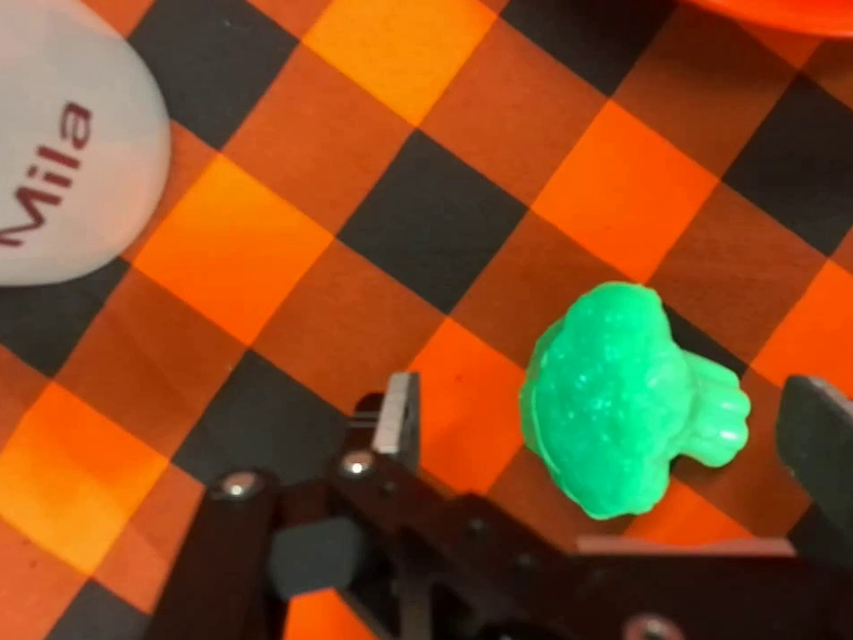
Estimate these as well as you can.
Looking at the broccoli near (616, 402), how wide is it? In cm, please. I'd put it at 4.9 cm.
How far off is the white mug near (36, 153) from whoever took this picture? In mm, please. Its depth is about 135 mm.
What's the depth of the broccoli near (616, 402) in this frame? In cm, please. That's 15.7 cm.
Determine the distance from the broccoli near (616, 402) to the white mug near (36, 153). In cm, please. It comes to 13.7 cm.
